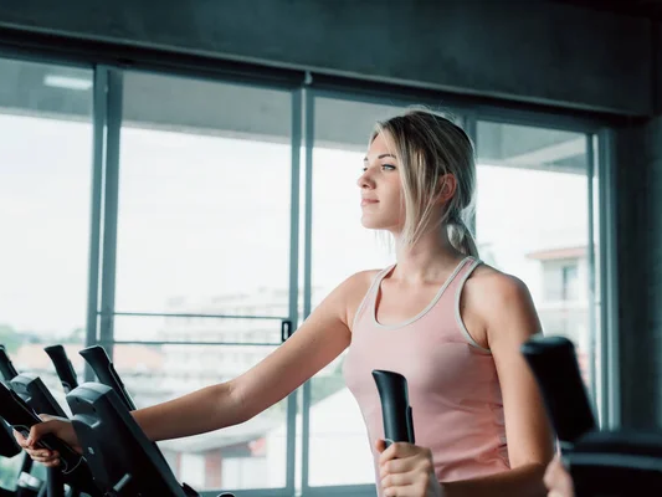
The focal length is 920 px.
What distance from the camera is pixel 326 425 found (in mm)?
4774

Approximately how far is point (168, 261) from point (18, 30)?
1258 mm

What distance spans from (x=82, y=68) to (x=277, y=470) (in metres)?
2.19

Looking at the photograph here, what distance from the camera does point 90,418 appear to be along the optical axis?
118cm

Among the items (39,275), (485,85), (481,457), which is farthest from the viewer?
(485,85)

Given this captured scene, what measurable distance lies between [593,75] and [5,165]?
11.1ft

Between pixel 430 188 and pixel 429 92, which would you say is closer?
pixel 430 188

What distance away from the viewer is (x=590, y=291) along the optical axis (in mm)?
5672

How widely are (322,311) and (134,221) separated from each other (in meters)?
2.79

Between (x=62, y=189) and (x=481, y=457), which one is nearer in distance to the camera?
(x=481, y=457)

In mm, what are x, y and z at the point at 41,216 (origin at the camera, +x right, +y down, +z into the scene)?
(-1319, -144, 4224)

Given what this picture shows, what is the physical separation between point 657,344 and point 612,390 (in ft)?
1.28

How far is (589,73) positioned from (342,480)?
2.77 meters

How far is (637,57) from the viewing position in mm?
5665

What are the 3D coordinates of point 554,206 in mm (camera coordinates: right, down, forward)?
(1343, -250, 5538)

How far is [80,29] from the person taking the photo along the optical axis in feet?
13.9

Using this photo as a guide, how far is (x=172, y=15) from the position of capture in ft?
14.5

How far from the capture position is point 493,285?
1.54 meters

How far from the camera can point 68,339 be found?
4235mm

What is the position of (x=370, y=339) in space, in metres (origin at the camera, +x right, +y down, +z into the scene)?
(0.07, 0.16, 1.66)

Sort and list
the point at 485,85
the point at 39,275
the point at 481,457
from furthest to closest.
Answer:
1. the point at 485,85
2. the point at 39,275
3. the point at 481,457

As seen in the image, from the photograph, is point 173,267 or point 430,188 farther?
point 173,267

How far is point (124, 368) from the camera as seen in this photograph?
4.35 meters
